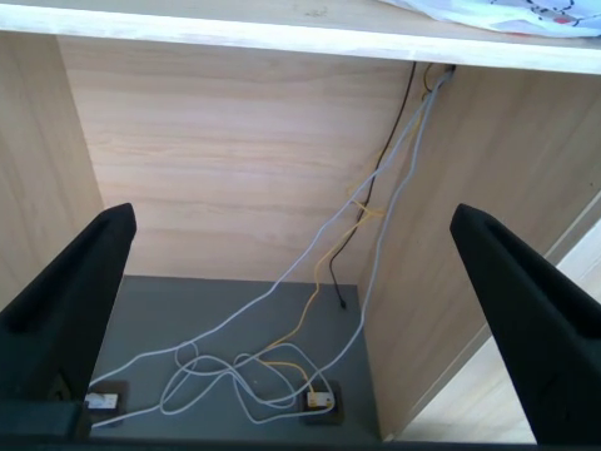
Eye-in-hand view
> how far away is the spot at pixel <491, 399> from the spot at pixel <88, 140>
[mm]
1056 mm.
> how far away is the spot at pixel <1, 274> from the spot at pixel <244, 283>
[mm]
768 mm.
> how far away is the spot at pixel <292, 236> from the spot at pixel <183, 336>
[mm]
441 mm.
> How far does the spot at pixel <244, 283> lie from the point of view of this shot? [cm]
135.7 cm.
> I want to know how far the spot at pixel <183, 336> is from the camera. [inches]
48.0 in.
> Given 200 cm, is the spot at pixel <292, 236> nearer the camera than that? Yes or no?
Yes.
